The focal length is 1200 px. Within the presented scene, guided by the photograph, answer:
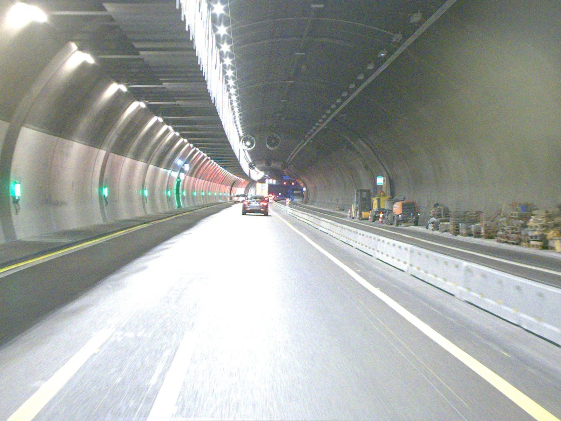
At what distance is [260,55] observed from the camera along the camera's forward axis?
5519 cm

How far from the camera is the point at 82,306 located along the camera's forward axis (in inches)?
611

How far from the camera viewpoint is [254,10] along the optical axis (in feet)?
136

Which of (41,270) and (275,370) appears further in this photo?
(41,270)

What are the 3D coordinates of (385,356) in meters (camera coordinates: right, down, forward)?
(1.00, 1.37, 11.38)

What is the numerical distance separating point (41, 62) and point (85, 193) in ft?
49.7

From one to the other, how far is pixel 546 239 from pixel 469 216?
45.1 feet

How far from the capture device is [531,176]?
1852 inches

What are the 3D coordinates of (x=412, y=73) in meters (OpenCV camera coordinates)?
(5.85, -6.05, 53.43)

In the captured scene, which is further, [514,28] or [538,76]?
[538,76]

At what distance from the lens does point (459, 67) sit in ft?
150

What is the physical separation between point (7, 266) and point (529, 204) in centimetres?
2327

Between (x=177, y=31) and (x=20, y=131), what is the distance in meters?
5.07

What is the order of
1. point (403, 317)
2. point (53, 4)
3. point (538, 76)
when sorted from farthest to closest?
1. point (538, 76)
2. point (53, 4)
3. point (403, 317)

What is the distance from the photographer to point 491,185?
55283 millimetres

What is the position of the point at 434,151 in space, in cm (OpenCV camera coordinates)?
(880, -333, 6861)

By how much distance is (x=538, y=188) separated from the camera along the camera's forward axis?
151 feet

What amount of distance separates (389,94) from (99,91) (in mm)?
29110

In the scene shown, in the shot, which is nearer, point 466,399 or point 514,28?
point 466,399

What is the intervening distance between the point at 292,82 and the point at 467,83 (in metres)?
25.2

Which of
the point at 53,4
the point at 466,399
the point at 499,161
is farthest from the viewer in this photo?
the point at 499,161

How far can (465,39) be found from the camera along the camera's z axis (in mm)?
40689

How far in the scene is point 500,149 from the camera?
168 ft
